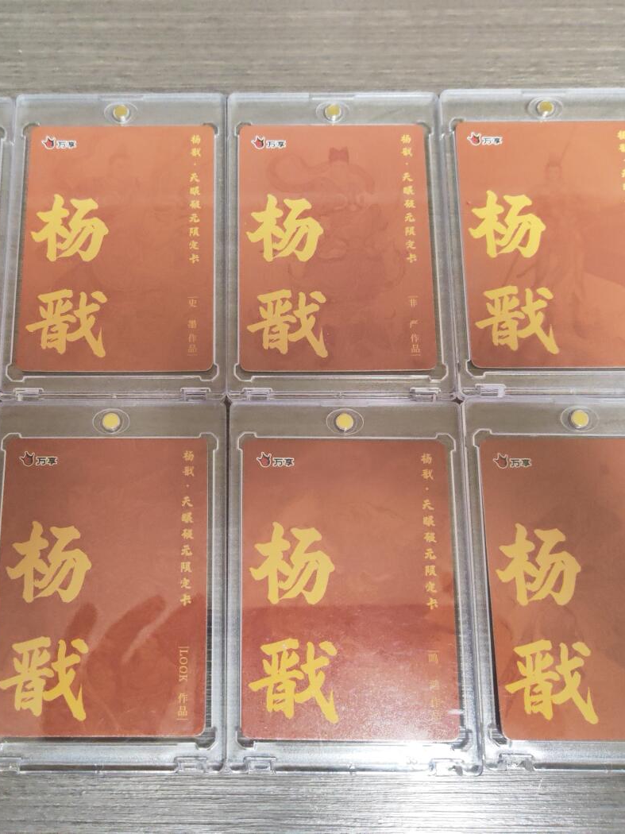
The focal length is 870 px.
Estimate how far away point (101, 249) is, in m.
0.285
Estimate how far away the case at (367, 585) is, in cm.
26.0
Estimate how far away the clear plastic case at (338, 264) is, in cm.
28.6
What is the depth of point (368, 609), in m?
0.257
